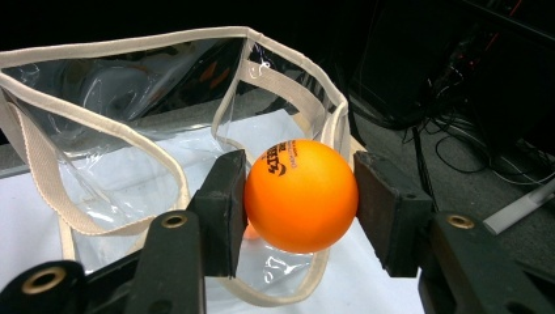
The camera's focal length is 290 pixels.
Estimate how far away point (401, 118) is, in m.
1.55
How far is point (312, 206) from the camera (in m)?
0.09
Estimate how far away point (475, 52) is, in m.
1.54
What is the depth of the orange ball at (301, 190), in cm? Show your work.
Real span: about 3.7 cm
Edges: (301, 140), (301, 253)
Span in the image = 253 - 140 = 113 px
Distance = focal length * real span / span in the image = 290 * 3.7 / 113 = 9.5 cm
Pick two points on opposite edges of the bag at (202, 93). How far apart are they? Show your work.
Real span: about 24.6 cm
Edges: (30, 169), (296, 52)
Span in the image = sqrt((296 - 30)^2 + (169 - 52)^2) = 291 px
